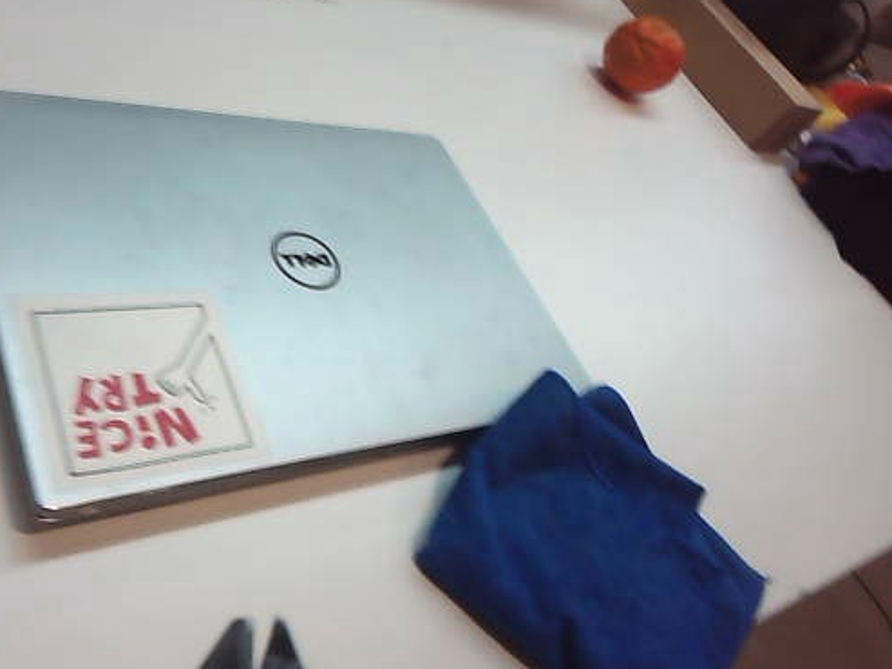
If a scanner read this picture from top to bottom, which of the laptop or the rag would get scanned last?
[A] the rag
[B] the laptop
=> [A]
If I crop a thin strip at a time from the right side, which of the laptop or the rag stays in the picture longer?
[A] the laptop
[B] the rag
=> [A]
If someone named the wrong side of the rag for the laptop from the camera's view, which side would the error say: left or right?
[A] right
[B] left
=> [A]
